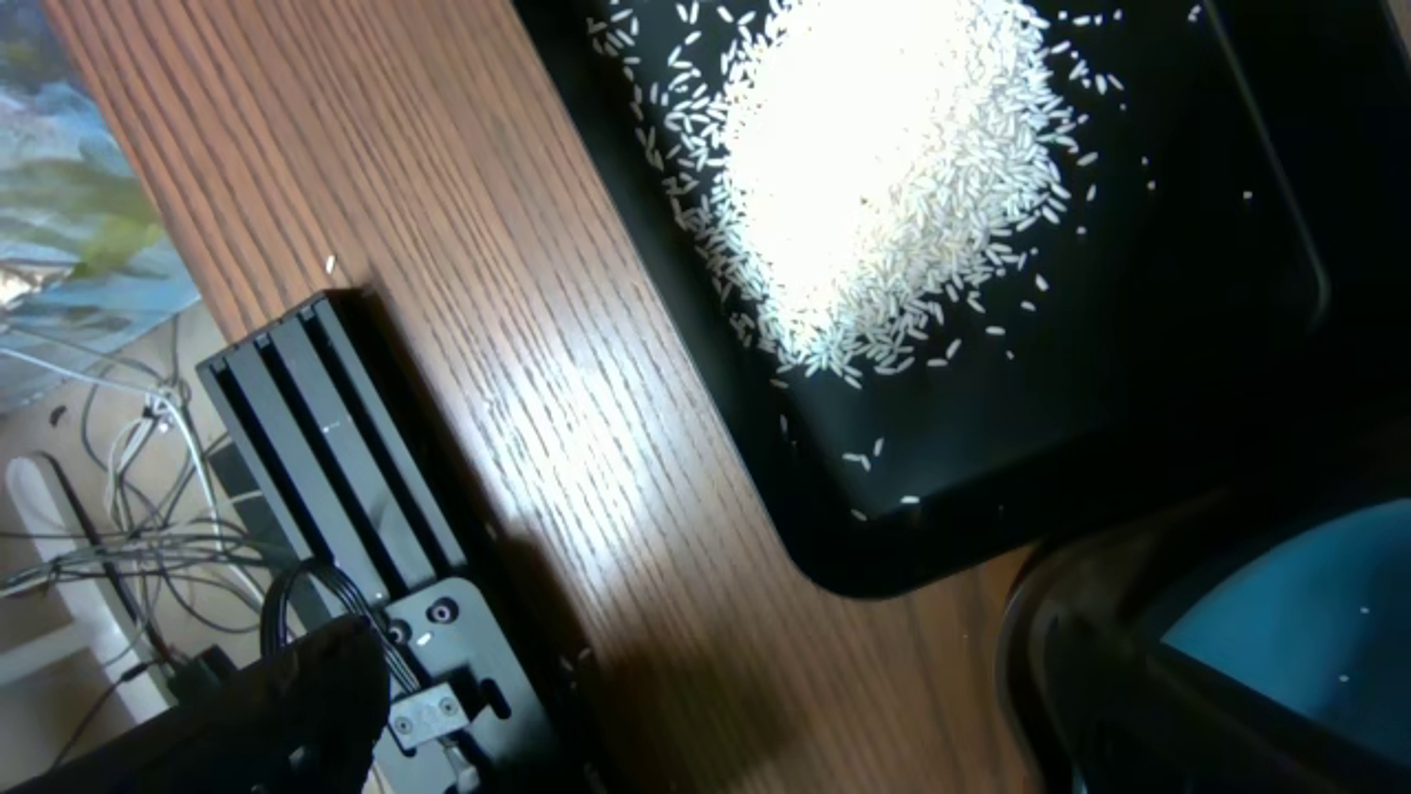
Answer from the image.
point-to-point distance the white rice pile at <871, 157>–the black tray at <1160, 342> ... 0.105 m
